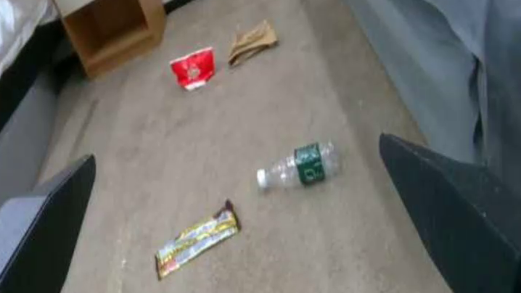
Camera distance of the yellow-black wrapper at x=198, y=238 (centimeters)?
Roughly 82.2 cm from the viewpoint.

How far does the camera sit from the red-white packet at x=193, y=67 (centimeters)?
I'd say 130.5 cm.

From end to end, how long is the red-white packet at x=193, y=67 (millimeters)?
Around 152 mm long.

